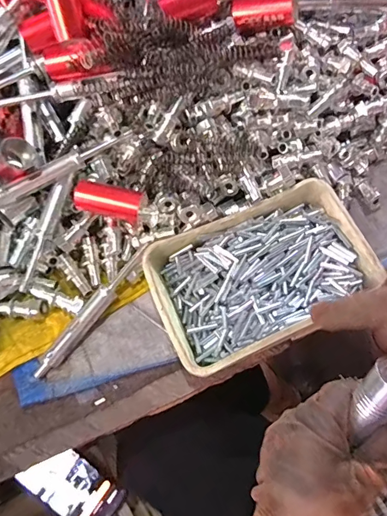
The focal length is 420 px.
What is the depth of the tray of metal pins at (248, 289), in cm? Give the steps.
Edges: (160, 318), (362, 232)
Physical size: about 21.2 cm
Apparent size = sqrt((362 - 160)^2 + (318 - 232)^2) = 220 px
Distance = focal length * physical size / apparent size = 420 * 21.2 / 220 = 40.5 cm
